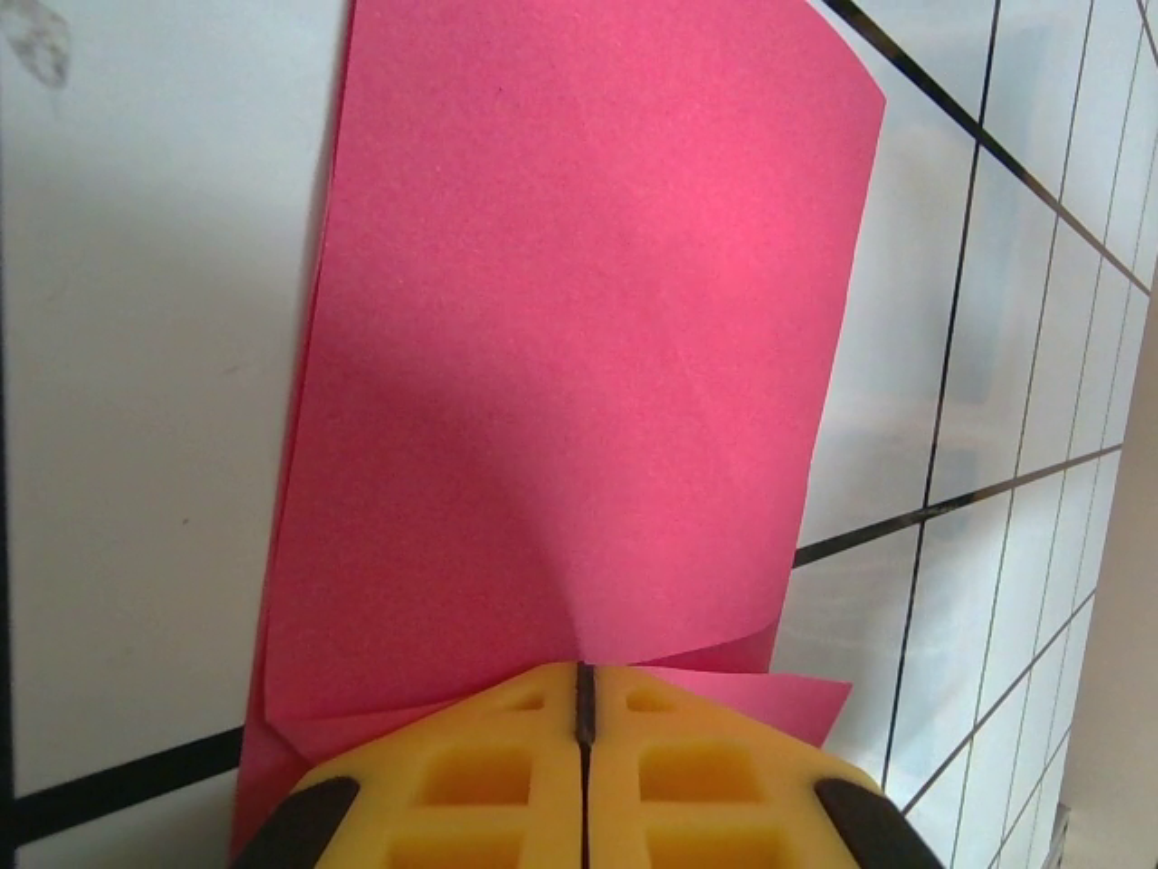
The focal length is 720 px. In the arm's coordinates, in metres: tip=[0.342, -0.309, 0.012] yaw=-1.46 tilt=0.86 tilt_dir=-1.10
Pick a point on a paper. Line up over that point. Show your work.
Paper: at (597, 200)
Where the gripper would land: (565, 689)
Offset right in the picture ≈ 0.005 m
Offset up in the picture ≈ 0.063 m
Picture right, in the arm's axes = (cos(yaw), sin(yaw)) = (cos(-1.46), sin(-1.46)) = (0.111, -0.994)
Picture up, in the arm's axes = (-sin(yaw), cos(yaw)) = (0.994, 0.111)
Move = offset right × picture right + offset up × picture up = 0.005 × (0.111, -0.994) + 0.063 × (0.994, 0.111) = (0.063, 0.002) m
Goal = tip + move = (0.342, -0.309) + (0.063, 0.002) = (0.405, -0.307) m
Length of the move = √(0.063² + 0.002²) = 0.063 m
Lined up before the move (within 0.02 m)? 0.063 ≥ 0.02, so no
